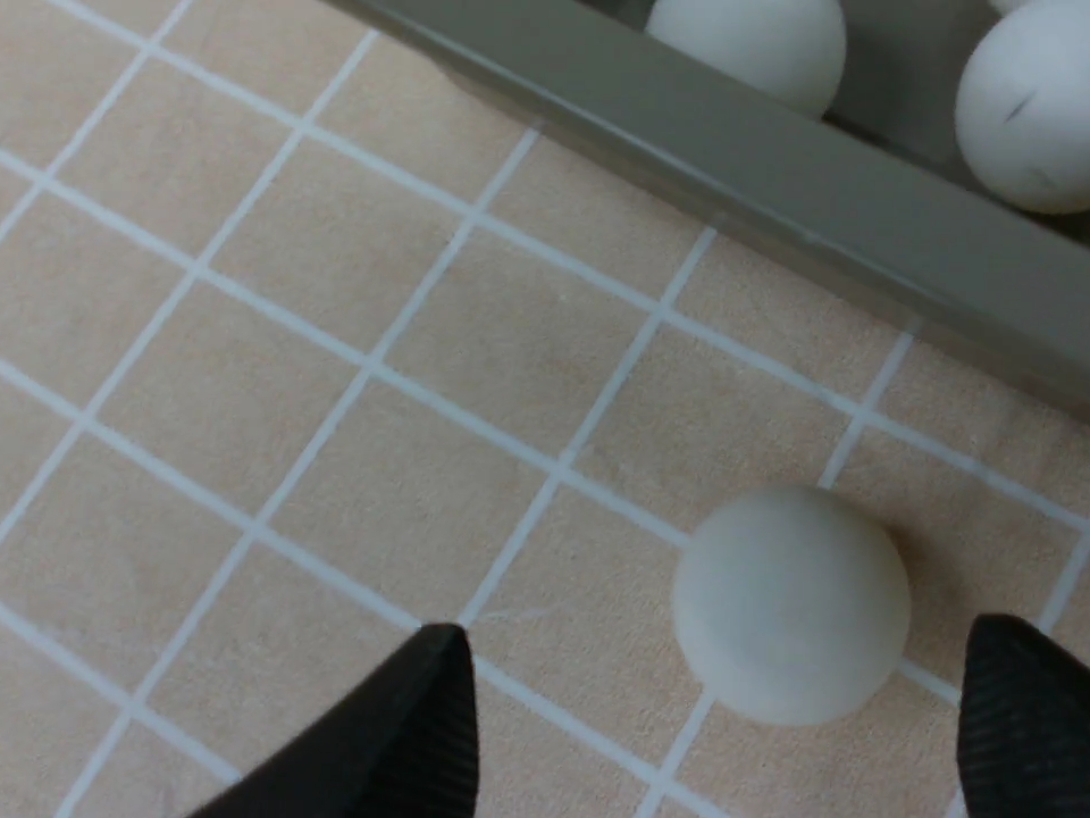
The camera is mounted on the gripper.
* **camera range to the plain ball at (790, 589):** 16 centimetres
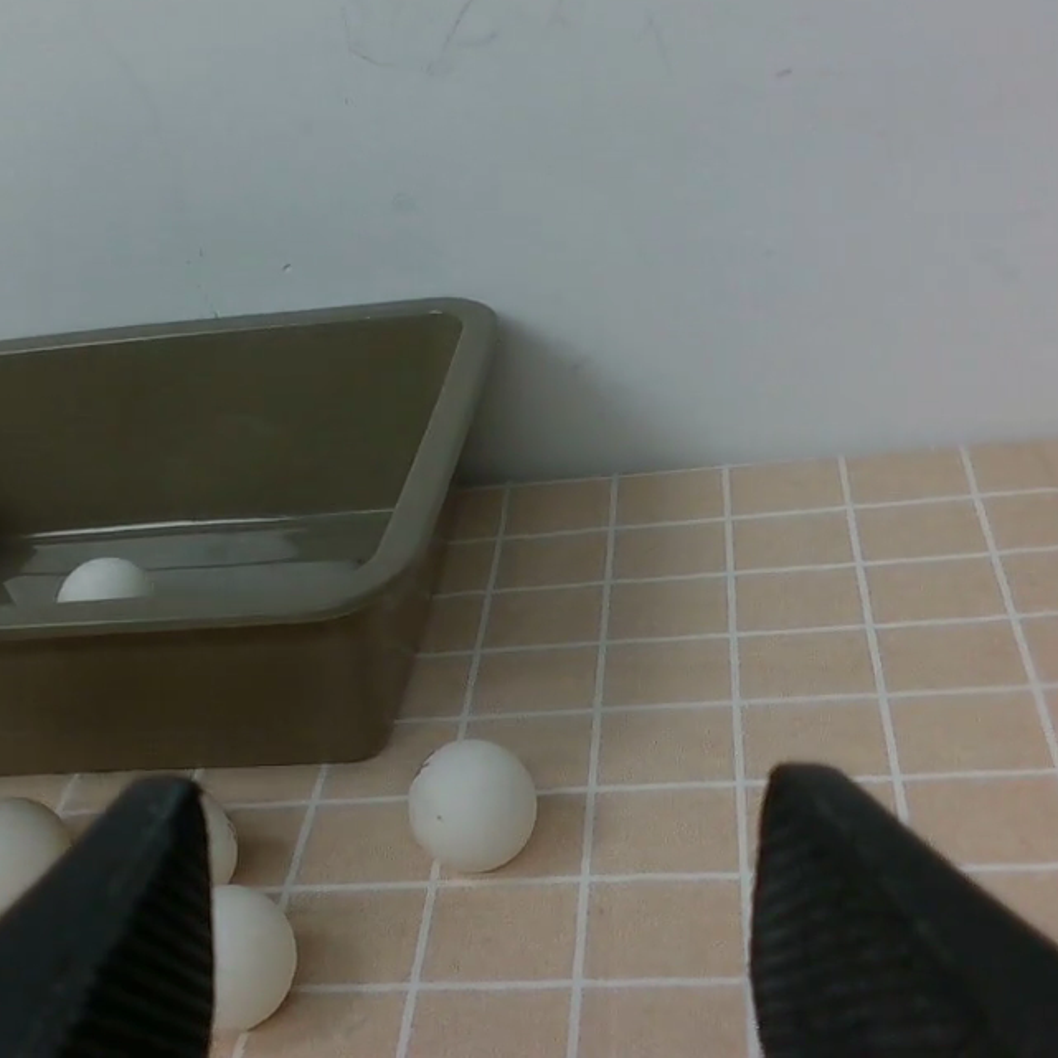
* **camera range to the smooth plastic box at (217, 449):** 67 centimetres
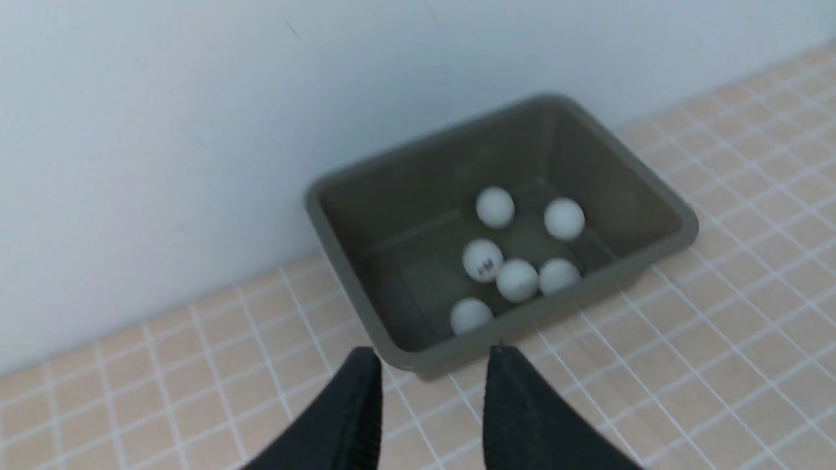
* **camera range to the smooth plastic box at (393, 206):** 61 centimetres
